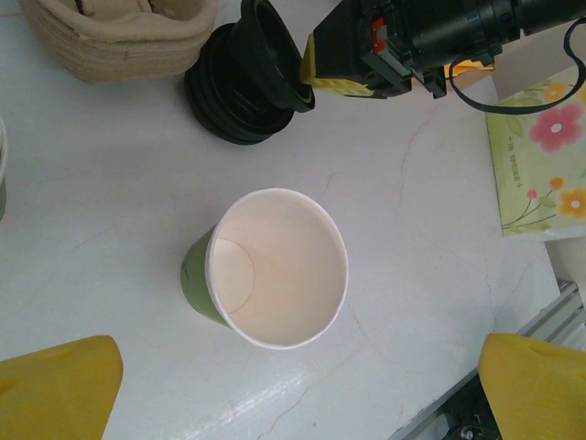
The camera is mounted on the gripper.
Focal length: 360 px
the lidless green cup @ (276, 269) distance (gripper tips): 18 cm
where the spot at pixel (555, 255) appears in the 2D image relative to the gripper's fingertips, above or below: above
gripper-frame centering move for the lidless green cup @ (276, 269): left by 2 cm and down by 8 cm
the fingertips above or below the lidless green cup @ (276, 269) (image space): below
